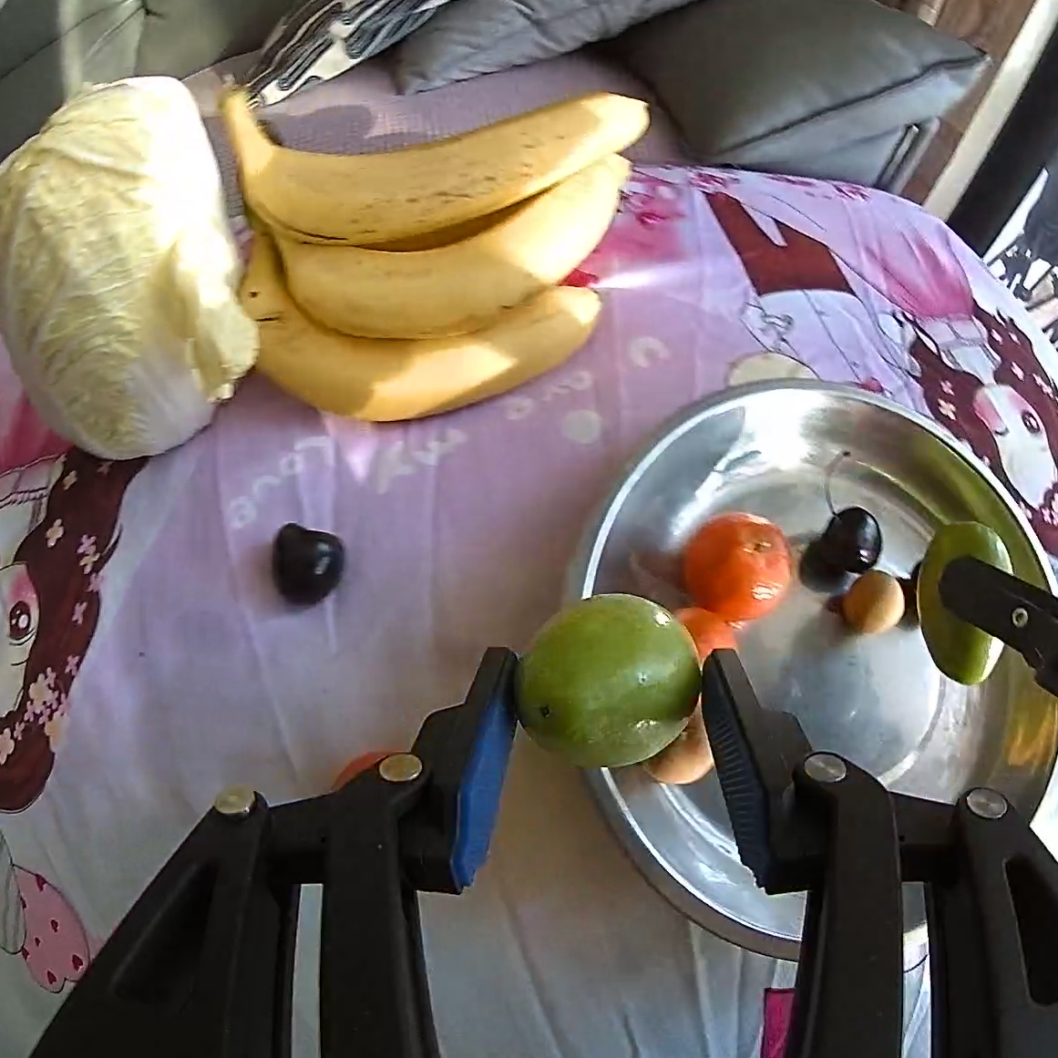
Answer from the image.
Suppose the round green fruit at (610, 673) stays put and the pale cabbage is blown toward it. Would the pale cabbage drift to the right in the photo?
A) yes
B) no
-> A) yes
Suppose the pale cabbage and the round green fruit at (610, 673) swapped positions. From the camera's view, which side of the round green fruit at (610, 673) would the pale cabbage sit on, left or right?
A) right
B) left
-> A) right
